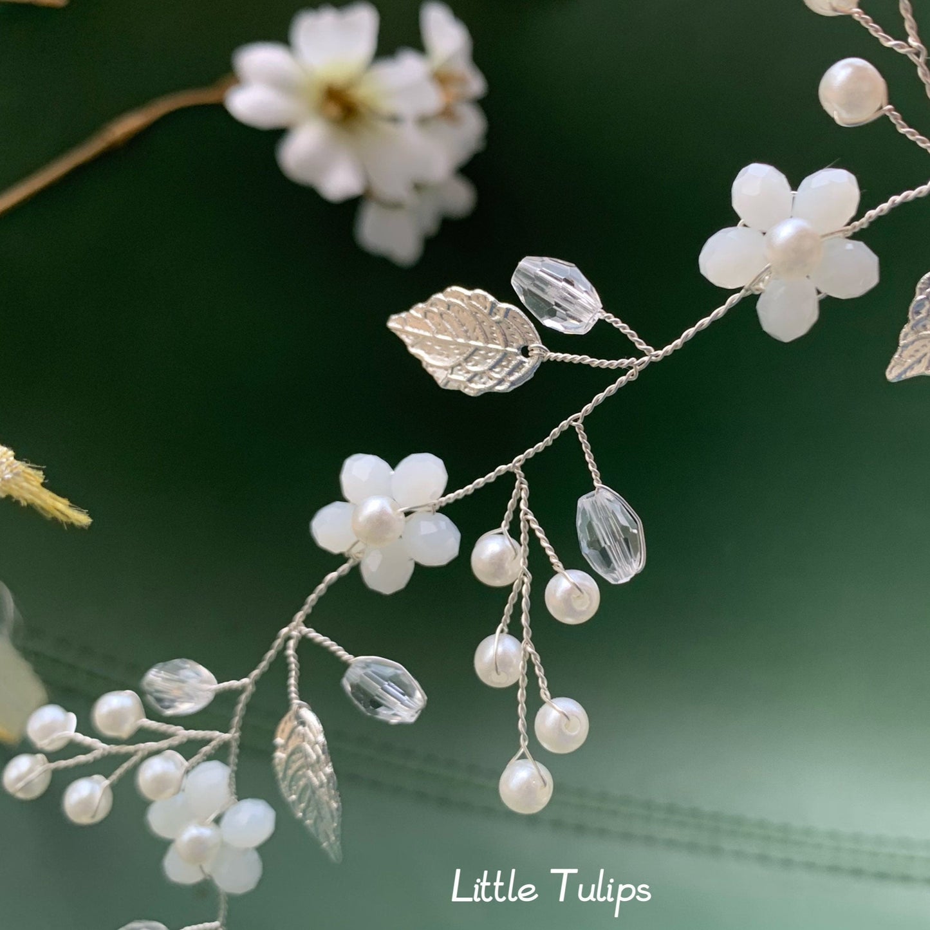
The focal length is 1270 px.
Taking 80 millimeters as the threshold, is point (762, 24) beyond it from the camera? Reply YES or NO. YES.
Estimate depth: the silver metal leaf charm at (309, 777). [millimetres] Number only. 109
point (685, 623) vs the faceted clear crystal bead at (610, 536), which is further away point (685, 623)
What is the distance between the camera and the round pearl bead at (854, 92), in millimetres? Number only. 93
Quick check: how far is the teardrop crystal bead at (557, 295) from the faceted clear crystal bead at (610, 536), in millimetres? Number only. 20
